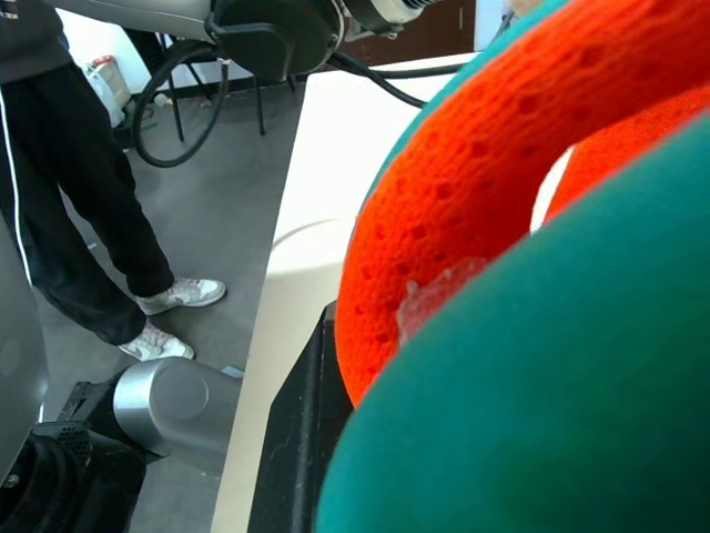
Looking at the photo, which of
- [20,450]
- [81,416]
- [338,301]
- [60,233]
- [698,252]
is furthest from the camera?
[60,233]

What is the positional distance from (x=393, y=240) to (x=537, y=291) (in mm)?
18

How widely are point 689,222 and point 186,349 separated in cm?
119.3

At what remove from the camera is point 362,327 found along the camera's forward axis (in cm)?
5.9

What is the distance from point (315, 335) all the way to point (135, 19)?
250 millimetres

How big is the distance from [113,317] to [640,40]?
1206mm

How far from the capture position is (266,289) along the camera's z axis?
35.6 centimetres

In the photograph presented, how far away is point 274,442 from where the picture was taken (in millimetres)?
65

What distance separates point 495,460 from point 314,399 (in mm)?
27

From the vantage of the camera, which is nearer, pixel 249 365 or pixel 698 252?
pixel 698 252

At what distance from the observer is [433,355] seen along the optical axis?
4.6cm

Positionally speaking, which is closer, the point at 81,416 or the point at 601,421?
the point at 601,421

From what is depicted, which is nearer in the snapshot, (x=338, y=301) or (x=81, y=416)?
(x=338, y=301)

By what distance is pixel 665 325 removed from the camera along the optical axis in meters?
0.04

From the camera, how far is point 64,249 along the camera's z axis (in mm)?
934

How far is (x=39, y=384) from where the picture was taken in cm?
22.8

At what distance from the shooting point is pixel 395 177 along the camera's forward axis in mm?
53

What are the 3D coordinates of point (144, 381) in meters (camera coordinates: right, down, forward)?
(-0.168, 0.095, 0.356)

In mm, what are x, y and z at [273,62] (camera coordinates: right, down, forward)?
(-40, -108, 230)

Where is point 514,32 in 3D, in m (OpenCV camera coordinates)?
(0.018, -0.026, 0.047)

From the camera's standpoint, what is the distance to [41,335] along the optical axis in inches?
9.16

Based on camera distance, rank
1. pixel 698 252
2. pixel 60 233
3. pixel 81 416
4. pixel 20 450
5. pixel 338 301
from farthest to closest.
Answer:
pixel 60 233, pixel 81 416, pixel 20 450, pixel 338 301, pixel 698 252

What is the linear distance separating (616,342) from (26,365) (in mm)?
259
